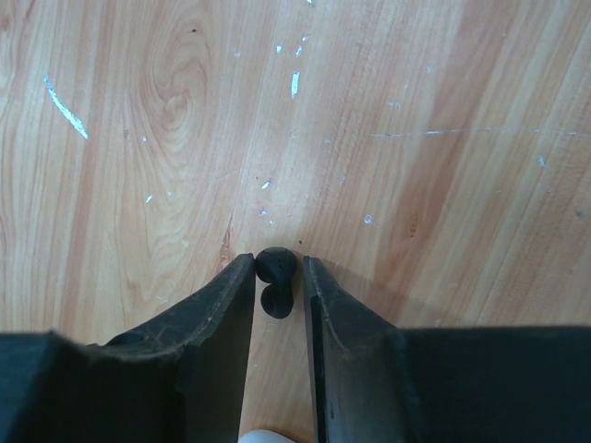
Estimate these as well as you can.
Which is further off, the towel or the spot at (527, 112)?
Not found

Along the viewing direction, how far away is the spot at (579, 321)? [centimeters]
12.6 cm

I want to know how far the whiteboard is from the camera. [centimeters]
No whiteboard visible

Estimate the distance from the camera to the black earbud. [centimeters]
14.8 cm

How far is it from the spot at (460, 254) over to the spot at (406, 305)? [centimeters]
2.6 cm

